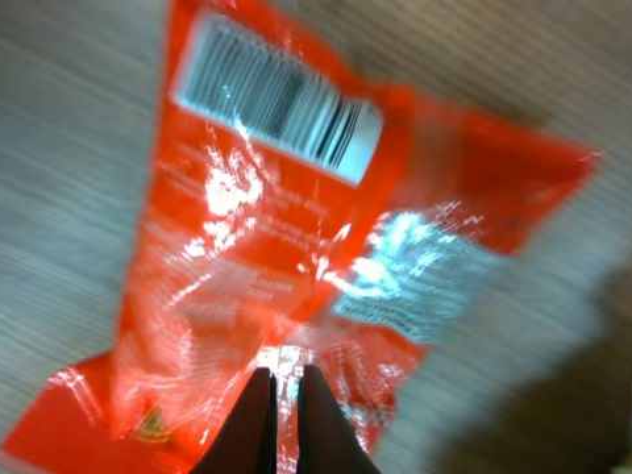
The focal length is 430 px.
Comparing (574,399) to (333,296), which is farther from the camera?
(574,399)

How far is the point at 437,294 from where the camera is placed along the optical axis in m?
0.141

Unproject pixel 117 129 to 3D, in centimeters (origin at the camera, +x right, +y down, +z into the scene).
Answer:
(-6.1, -3.3, 12.7)

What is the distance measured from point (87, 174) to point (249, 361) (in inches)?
3.15

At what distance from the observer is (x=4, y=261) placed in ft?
0.481

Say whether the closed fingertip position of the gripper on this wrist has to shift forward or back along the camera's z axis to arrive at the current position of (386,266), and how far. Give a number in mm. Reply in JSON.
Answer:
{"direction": "forward", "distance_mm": 36}

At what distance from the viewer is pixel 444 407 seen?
0.550 ft

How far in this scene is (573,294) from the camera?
0.146m

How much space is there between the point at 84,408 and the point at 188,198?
0.369ft

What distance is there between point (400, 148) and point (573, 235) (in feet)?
0.218

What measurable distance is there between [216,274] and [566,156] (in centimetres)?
10.6

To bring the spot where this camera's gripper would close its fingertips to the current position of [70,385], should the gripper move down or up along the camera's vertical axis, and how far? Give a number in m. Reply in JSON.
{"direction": "down", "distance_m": 0.026}

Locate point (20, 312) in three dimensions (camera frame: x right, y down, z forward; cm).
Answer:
(-11.3, 2.9, 15.6)

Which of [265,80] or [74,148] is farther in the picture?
[74,148]

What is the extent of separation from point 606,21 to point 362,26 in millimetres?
62

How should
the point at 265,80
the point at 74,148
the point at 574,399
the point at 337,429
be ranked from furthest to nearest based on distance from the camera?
the point at 574,399
the point at 74,148
the point at 265,80
the point at 337,429

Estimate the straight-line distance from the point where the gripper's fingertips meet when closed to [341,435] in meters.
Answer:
0.033

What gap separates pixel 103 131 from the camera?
5.00 inches

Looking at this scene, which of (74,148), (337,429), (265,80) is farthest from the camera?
(74,148)

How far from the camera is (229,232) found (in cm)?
11.7

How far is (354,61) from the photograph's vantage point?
0.118m

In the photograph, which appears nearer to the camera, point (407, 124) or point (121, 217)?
point (407, 124)

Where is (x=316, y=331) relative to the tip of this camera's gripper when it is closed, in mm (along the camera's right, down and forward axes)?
(7, -3, 46)

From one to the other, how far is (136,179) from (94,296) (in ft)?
0.166

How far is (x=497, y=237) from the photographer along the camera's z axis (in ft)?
0.437

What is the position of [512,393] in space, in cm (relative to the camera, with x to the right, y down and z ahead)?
(7.4, 5.9, 16.4)

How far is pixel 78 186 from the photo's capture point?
134 millimetres
